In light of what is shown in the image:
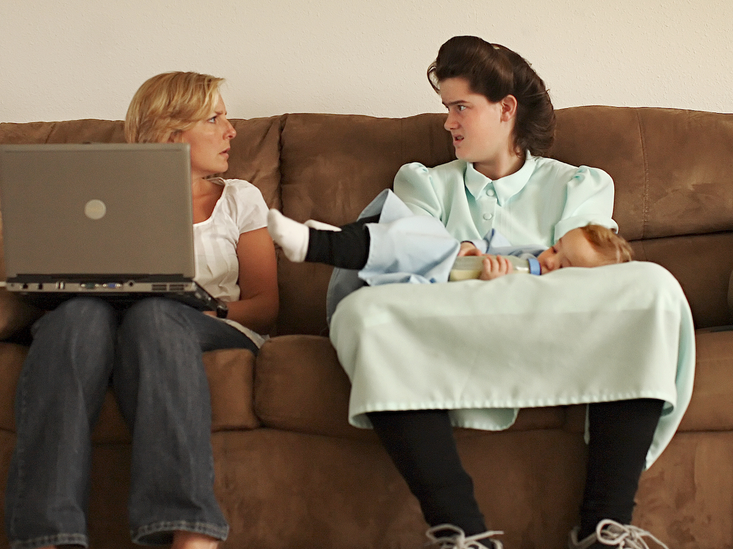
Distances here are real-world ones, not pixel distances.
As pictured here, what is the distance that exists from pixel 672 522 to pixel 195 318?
84 centimetres

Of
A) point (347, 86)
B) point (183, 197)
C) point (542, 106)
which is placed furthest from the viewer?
point (347, 86)

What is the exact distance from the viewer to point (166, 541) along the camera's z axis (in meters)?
1.55

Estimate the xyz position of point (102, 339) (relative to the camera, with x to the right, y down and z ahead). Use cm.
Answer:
(-41, 10, 154)

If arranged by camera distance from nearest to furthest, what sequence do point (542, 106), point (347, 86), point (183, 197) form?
point (183, 197)
point (542, 106)
point (347, 86)

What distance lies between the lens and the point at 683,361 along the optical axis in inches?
58.8

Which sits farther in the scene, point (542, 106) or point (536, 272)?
point (542, 106)

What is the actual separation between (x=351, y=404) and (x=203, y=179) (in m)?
0.77

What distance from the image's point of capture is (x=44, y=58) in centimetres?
258

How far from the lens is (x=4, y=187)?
1515 mm

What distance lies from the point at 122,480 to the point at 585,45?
5.30ft

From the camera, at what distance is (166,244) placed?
4.98ft

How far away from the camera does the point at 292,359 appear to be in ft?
5.25

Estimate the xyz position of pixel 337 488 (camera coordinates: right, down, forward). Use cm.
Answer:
(-5, 35, 160)

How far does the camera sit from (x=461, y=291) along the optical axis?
150 cm

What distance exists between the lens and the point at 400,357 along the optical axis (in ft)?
4.83

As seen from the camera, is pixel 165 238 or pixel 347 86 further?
pixel 347 86

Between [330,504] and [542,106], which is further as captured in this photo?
[542,106]

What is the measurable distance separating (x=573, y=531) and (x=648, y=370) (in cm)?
28

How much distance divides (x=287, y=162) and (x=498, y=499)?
38.7 inches

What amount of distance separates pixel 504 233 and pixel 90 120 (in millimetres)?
1030

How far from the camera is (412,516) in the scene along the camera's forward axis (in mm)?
1592

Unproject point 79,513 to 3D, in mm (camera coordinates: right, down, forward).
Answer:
(-426, 354, 1479)
